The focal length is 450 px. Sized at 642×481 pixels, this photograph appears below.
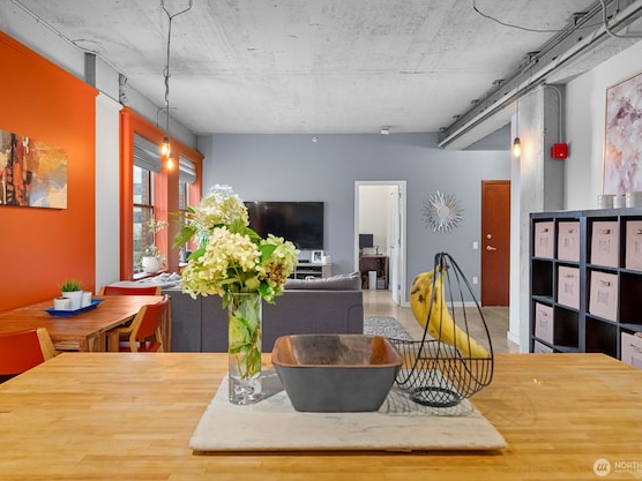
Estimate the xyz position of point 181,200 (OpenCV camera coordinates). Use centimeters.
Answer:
(-210, -61, 675)

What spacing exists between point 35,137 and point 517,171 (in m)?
4.65

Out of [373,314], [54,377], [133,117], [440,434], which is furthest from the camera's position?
[373,314]

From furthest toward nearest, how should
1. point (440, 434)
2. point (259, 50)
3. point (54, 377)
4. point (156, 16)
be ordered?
1. point (259, 50)
2. point (156, 16)
3. point (54, 377)
4. point (440, 434)

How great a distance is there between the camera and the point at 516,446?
33.5 inches

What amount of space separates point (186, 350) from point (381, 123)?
14.6 ft

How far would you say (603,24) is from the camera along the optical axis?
2.90 metres

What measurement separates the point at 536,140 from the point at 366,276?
533 cm

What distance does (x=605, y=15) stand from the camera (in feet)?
9.21

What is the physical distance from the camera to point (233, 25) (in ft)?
11.0

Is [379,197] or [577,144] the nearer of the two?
[577,144]

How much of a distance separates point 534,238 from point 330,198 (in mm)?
4006

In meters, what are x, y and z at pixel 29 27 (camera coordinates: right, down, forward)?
(-2.05, -1.50, 3.12)

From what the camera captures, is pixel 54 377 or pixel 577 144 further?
pixel 577 144

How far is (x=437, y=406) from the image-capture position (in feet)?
3.20

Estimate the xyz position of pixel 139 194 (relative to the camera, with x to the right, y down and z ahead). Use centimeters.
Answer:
(-218, -55, 534)

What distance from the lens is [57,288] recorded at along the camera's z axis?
334 centimetres

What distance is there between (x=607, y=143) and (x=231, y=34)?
300 centimetres

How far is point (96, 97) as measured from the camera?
154 inches

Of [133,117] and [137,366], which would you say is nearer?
[137,366]

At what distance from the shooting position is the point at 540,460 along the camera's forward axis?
803mm

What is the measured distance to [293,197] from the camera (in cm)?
735

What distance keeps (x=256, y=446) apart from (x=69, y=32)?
3.76m
